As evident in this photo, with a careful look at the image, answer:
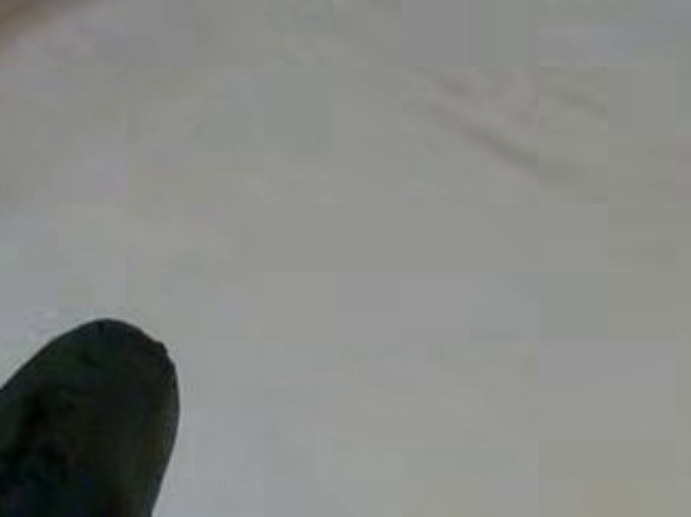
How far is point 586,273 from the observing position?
46.8cm

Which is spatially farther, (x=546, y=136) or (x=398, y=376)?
(x=546, y=136)

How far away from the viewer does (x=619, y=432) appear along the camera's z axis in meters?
0.354

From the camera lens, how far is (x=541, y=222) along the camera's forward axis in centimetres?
52.0

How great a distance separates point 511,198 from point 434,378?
0.639 ft

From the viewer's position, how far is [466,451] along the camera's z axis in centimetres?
34.5

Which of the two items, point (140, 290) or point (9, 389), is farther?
point (140, 290)

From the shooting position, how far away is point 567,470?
0.335m

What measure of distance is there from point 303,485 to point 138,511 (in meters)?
0.252

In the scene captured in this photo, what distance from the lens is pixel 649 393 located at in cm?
37.6

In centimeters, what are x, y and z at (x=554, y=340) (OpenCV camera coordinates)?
(10.1, 3.9, 41.2)

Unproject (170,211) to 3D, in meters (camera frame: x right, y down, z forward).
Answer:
(-0.102, -0.027, 0.523)

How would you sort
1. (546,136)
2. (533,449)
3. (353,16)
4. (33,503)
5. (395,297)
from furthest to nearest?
(353,16)
(546,136)
(395,297)
(533,449)
(33,503)

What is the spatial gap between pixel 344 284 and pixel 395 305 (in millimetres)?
33

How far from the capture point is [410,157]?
0.597 meters

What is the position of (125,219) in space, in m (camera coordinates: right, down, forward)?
(-0.126, -0.022, 0.514)

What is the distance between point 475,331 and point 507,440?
8.0 centimetres

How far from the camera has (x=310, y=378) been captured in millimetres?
386

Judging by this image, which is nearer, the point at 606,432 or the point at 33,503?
the point at 33,503

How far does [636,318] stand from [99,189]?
0.326 meters

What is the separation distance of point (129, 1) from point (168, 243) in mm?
512

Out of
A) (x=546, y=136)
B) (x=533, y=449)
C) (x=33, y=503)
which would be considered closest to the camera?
(x=33, y=503)

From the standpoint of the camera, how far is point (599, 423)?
35.9 centimetres
